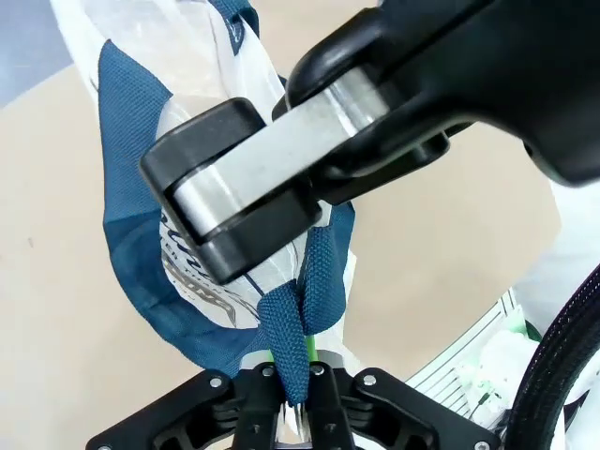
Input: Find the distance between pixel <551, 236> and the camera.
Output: Approximately 21.6 inches.
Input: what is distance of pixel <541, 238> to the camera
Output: Approximately 21.2 inches.
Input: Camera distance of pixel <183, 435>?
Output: Approximately 3.1 inches.
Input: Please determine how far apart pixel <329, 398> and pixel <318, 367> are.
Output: Approximately 0.7 inches.
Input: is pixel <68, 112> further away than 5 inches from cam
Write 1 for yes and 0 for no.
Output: 1
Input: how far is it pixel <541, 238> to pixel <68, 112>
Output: Approximately 31.3 inches.
